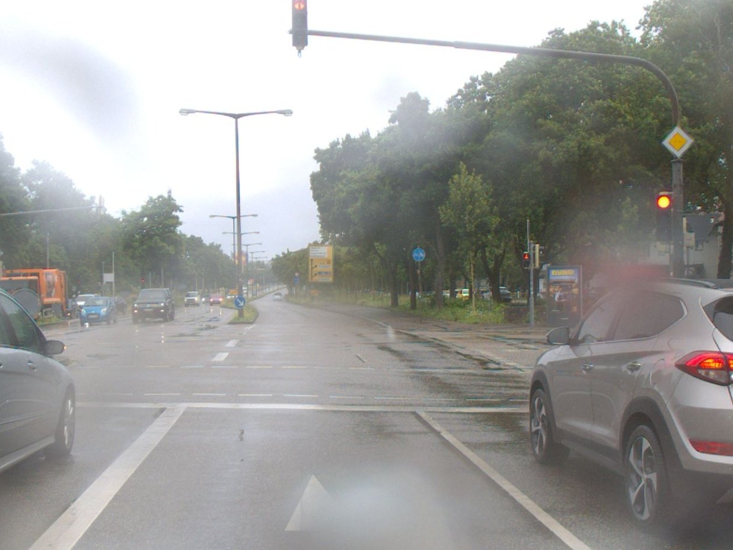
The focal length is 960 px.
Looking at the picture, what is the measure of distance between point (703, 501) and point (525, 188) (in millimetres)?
47170

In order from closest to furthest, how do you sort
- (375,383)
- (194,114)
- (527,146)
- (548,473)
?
(548,473) < (375,383) < (194,114) < (527,146)

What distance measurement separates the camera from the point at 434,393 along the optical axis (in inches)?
624

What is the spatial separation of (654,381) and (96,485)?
4.19 metres

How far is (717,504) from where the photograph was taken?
5.89 meters

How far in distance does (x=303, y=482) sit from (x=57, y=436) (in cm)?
246

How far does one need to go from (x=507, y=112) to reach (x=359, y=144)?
20.0 meters

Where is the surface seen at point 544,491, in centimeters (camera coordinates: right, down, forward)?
(141, 165, 768)

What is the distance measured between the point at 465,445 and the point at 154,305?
43.7m

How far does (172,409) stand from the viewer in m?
12.6

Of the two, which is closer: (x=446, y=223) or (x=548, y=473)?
(x=548, y=473)

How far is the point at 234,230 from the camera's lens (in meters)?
46.8

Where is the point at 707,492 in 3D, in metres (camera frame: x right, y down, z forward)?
(1.98, 1.21, 5.67)

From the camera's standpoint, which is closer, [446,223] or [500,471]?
[500,471]

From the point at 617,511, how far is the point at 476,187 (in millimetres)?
41254

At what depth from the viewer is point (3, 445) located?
21.9 feet

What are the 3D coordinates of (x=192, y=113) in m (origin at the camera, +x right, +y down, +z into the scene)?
(-8.57, -7.57, 46.88)

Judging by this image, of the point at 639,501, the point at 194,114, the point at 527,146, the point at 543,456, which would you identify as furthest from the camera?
the point at 527,146

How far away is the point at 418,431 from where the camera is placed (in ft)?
36.5

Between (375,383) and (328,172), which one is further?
(328,172)

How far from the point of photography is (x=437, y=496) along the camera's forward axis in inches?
291

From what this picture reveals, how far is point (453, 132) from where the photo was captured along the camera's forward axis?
172ft

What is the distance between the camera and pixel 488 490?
7.67 meters
